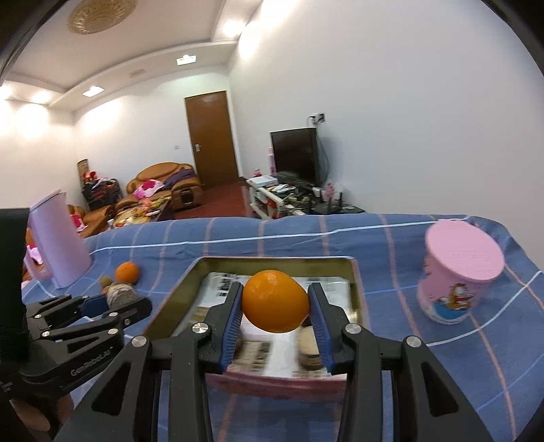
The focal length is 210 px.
- Determine the physical width of the orange @ (274, 303). Give it in mm.
= 37
- what is distance between the orange @ (274, 303) and the pink cup @ (452, 270)
Give it in mm.
= 161
